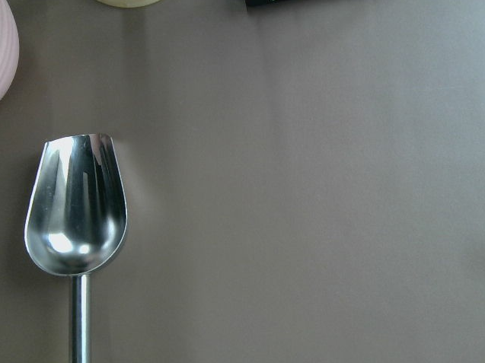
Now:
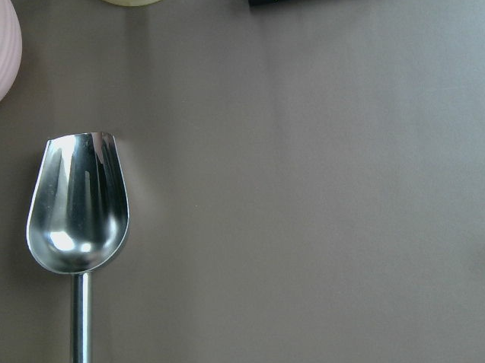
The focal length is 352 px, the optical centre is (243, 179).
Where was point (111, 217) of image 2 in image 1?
[109, 218]
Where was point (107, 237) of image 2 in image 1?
[106, 239]
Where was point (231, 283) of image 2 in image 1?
[230, 284]
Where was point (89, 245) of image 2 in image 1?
[87, 247]
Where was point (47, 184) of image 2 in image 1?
[45, 186]
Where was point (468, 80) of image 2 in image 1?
[465, 80]
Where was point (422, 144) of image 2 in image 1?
[419, 144]
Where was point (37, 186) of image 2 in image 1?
[35, 188]
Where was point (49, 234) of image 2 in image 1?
[48, 236]
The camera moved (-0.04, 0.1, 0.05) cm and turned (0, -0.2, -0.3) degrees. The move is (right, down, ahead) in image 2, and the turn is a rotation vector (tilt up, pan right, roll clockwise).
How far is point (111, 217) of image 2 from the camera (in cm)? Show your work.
Same point in image 1: (109, 218)
Lens distortion: small
Without the rotation = (109, 218) rotated by (0, 0.2, 0.3) degrees = (110, 217)
Parallax in x = 110 - 111 = -1 px, too small to triangulate
Depth: about 36.1 cm
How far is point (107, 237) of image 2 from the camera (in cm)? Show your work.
Same point in image 1: (106, 239)
Lens distortion: small
Without the rotation = (106, 239) rotated by (0, 0.2, 0.3) degrees = (107, 238)
Parallax in y = 238 - 237 = 1 px, too small to triangulate
Depth: about 35.7 cm
